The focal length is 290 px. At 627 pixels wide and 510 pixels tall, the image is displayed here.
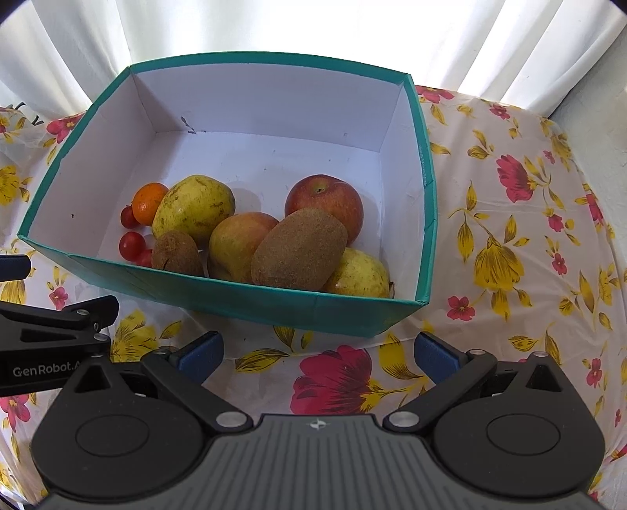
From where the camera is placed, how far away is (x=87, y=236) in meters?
0.219

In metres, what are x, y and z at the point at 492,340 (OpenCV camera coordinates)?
(0.166, 0.072, 0.235)

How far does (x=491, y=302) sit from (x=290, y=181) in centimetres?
23.4

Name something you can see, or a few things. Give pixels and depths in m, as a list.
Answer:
- flowery cloth (510, 251): 0.273 m

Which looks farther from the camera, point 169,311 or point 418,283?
point 169,311

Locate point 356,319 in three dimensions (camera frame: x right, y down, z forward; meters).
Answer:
(0.023, 0.032, 0.169)

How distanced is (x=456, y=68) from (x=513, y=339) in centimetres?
38.1

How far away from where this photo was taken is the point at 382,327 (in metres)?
0.189

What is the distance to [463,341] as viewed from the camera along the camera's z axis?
9.21 inches

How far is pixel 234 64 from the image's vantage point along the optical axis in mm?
216

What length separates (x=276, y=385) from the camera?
0.213 metres

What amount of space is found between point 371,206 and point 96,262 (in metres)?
0.238

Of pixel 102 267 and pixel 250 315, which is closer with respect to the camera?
pixel 102 267

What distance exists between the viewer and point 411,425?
0.175 ft

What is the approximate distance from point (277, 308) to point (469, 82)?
0.453 meters

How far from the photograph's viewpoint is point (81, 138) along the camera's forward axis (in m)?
0.178

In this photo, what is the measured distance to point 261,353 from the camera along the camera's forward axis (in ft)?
0.724

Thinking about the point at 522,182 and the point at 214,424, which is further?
the point at 522,182
